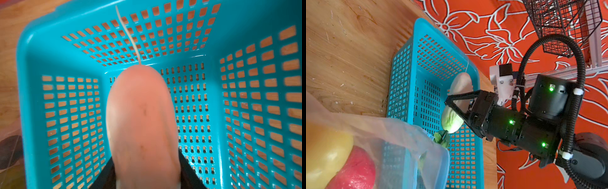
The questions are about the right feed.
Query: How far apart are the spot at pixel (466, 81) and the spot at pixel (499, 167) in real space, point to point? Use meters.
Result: about 0.596 m
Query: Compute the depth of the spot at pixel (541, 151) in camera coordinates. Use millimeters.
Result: about 339 mm
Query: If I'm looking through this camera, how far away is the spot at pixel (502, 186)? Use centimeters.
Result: about 87.4 cm
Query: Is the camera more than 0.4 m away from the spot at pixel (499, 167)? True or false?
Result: true
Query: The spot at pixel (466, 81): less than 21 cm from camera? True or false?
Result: false
